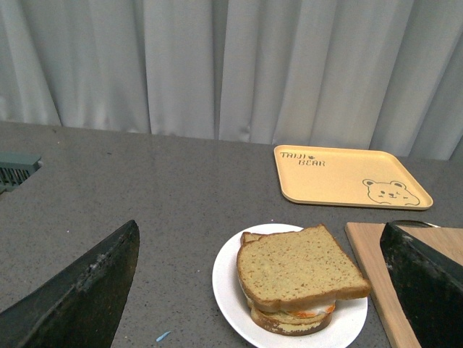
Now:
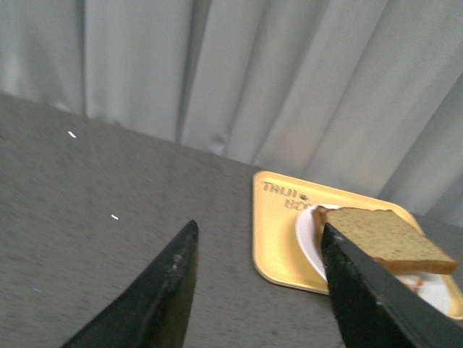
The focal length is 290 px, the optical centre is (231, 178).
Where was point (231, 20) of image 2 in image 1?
[238, 50]
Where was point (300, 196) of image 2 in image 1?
[309, 157]
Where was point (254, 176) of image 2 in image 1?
[274, 150]
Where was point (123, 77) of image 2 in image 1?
[174, 101]
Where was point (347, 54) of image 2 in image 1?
[317, 54]
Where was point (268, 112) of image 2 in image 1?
[274, 103]
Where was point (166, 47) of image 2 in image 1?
[199, 76]
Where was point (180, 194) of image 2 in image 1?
[227, 167]
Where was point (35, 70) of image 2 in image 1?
[116, 110]
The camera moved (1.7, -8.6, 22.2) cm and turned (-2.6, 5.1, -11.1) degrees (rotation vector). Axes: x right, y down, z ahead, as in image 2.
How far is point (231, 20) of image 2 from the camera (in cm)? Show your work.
Match in image 1: (238, 50)
Lens distortion: small
With the camera's turn undone = (238, 50) rotated by (2.6, -5.1, 11.1) degrees = (239, 36)
Shift in y = 36 - 20 = 16 px
Pixels from centre = 36 - 178 = -142 px
Depth = (focal length · move down - pixels from centre · move ahead) / shift = (290 · (-8.6) - (-142) · 22.2) / 16 = (-2494 - (-3152.4)) / 16 = 658.4 / 16 = 41.1 cm
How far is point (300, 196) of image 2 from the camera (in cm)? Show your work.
Match in image 1: (309, 157)
Lens distortion: small
With the camera's turn undone = (309, 157) rotated by (2.6, -5.1, 11.1) degrees = (286, 157)
Shift in y = 157 - 196 = -39 px
Pixels from centre = 157 - 178 = -21 px
Depth = (focal length · move down - pixels from centre · move ahead) / shift = (290 · (-8.6) - (-21) · 22.2) / (-39) = (-2494 - (-466.2)) / (-39) = -2027.8 / (-39) = 52.0 cm
